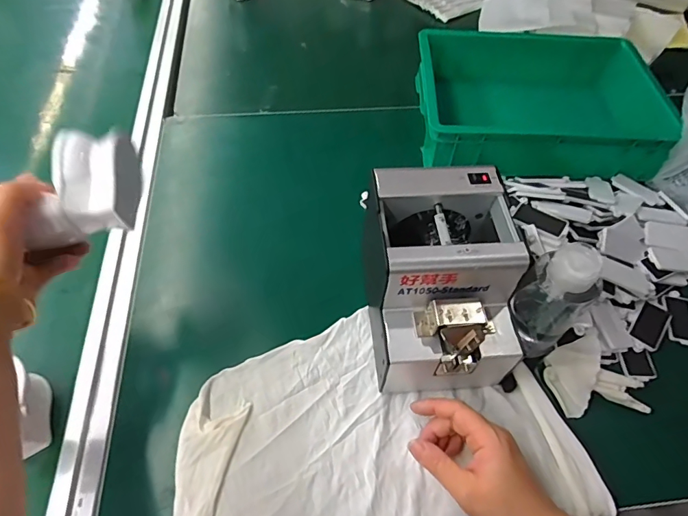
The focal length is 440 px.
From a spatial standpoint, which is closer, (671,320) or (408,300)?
(408,300)

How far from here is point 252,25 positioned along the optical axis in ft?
3.01

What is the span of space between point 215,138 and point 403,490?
53.2 centimetres

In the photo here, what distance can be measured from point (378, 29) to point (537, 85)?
1.303 feet

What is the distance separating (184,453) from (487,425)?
0.27 m

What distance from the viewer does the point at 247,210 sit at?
67.7cm

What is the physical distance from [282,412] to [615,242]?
0.43 m

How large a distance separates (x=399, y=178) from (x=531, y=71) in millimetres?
475

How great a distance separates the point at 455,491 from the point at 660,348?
11.55 inches

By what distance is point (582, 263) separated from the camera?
1.274 feet

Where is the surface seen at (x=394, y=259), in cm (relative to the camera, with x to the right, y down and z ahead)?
(4.3, 0.2, 37.4)

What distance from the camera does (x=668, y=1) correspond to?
0.88 meters

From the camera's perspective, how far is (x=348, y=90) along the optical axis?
2.690 ft

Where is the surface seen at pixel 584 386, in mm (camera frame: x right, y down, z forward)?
(246, 133, 444)

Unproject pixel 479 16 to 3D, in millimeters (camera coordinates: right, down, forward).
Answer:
(265, -468, 880)

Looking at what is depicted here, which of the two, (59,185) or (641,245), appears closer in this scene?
(59,185)

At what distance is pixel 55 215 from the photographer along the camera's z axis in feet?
1.20

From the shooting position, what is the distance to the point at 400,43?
0.94m

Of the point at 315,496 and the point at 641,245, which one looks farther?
the point at 641,245

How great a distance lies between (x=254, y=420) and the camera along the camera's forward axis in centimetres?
42.7

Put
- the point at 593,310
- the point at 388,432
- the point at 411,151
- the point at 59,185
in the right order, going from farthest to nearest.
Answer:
the point at 411,151
the point at 593,310
the point at 388,432
the point at 59,185

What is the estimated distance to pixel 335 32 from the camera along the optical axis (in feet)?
3.18

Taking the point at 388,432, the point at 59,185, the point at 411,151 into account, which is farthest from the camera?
the point at 411,151
